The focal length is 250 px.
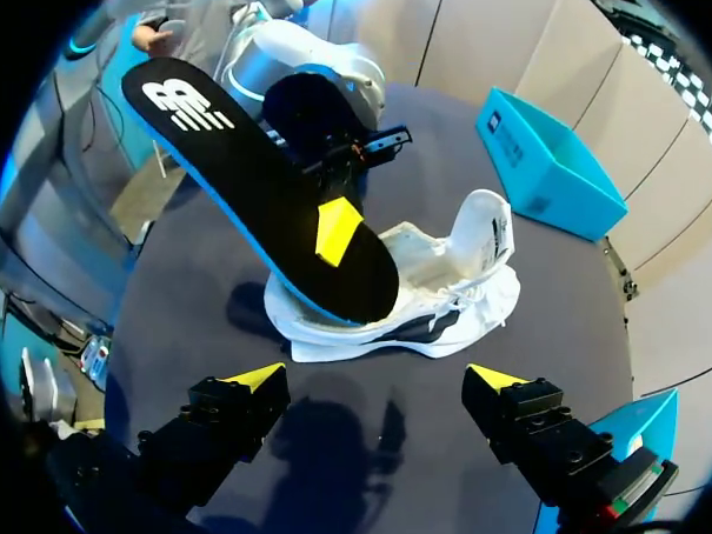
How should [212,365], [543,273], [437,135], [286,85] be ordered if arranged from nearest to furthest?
[286,85] → [212,365] → [543,273] → [437,135]

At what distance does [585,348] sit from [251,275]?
1.763ft

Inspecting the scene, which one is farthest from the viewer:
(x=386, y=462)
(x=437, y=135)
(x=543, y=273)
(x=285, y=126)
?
(x=437, y=135)

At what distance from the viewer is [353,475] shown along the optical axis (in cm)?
19.0

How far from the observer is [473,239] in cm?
17.9

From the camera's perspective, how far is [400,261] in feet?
0.71

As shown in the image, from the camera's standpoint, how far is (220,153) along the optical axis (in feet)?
0.33

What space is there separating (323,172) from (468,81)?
180.9cm

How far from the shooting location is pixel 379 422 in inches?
8.73

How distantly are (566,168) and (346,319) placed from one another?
0.42 m

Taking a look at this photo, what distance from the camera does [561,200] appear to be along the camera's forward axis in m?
0.33

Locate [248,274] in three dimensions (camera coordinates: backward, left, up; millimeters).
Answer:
(-294, 136, -8)

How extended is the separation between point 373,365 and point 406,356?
0.04m

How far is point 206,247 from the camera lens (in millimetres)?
307

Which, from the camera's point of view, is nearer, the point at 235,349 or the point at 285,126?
the point at 285,126

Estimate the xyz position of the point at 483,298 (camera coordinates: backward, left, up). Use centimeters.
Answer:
(-21.6, -12.2, -2.9)

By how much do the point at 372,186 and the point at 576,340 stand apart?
0.43 meters

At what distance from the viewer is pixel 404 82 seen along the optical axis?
145.2cm

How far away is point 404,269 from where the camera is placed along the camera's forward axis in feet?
0.73

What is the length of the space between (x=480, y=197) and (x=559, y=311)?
1.016ft

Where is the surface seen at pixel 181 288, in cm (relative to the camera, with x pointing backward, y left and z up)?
(-27.4, 23.6, -2.6)

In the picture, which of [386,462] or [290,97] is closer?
[290,97]

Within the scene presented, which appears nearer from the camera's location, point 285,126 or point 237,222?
point 237,222
